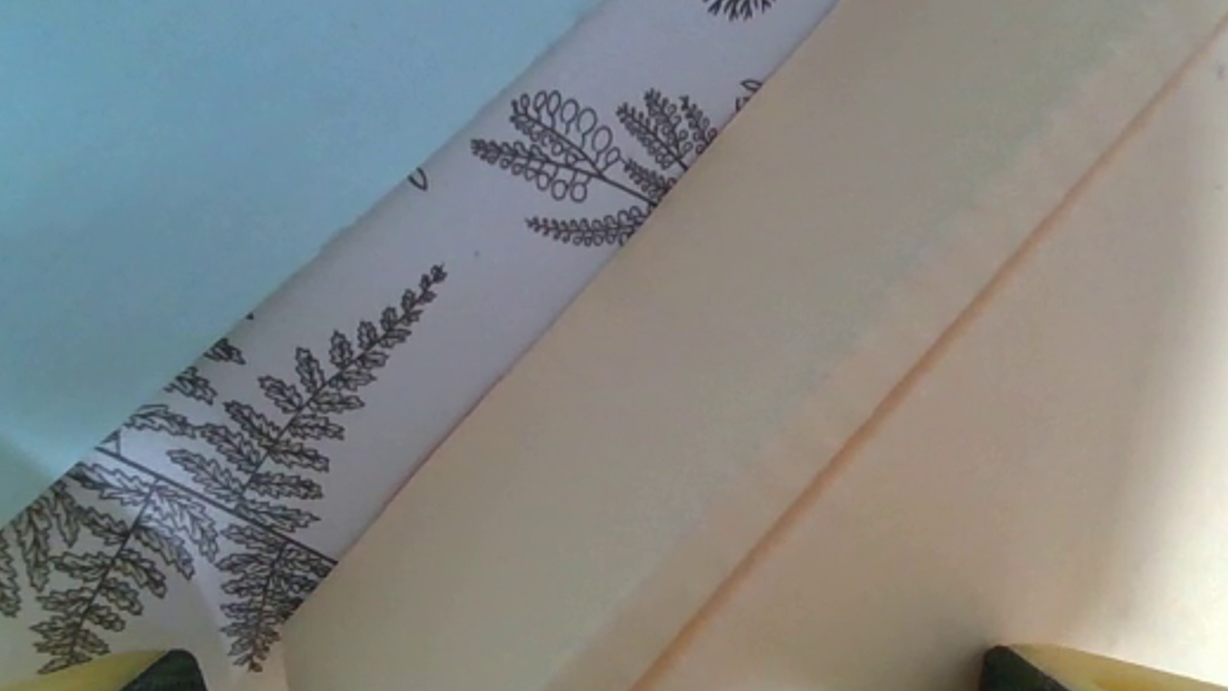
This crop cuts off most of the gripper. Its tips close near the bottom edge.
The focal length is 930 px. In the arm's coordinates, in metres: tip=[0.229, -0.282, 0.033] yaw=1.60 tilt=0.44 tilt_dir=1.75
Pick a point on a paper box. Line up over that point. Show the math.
Paper box: at (938, 379)
Spot straight below the gripper: (581, 688)
Gap right in the picture: about 0.023 m
Gap up in the picture: about 0.037 m
Picture right, in the arm's axes = (cos(yaw), sin(yaw)) = (cos(1.60), sin(1.60)) = (-0.029, 1.000)
Picture up, in the arm's axes = (-sin(yaw), cos(yaw)) = (-1.000, -0.029)
Move = gap right * picture right + gap up * picture up = 0.023 * (-0.029, 1.000) + 0.037 * (-1.000, -0.029) = (-0.038, 0.022) m
New position = tip + move = (0.229, -0.282) + (-0.038, 0.022) = (0.191, -0.260) m
Length of the move = sqrt((-0.038)^2 + 0.022^2) = 0.044 m
Lined up before moving (within 0.02 m)? 0.044 >= 0.02, so no
